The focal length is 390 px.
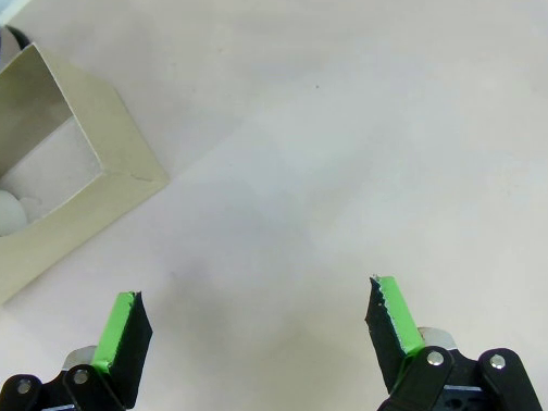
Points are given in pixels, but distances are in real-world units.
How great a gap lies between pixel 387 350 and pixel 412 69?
0.629 ft

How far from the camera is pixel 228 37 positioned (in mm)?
248

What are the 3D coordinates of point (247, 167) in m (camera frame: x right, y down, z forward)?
(-0.016, -0.023, 0.244)

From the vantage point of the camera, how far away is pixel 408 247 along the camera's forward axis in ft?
0.77

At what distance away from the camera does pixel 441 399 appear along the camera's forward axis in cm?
8.8

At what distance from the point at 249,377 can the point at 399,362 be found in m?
0.16

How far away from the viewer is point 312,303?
23.8 centimetres

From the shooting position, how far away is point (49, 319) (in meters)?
0.25

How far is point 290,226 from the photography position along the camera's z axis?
24.1cm

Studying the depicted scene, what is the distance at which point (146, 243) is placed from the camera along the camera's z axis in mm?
247

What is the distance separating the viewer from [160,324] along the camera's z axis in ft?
0.80

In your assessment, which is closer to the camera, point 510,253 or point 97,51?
point 510,253

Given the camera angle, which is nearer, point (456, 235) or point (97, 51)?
point (456, 235)

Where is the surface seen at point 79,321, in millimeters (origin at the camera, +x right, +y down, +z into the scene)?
(-136, 84, 248)

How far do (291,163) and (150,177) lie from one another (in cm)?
8.6

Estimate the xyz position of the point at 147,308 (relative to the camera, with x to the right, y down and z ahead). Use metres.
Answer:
(-0.083, 0.068, 0.246)

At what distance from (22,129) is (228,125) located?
13.9 cm

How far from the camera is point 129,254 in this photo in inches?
9.74

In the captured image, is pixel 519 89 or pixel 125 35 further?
pixel 125 35

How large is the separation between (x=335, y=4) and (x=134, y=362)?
244 millimetres

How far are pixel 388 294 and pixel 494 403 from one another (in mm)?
53
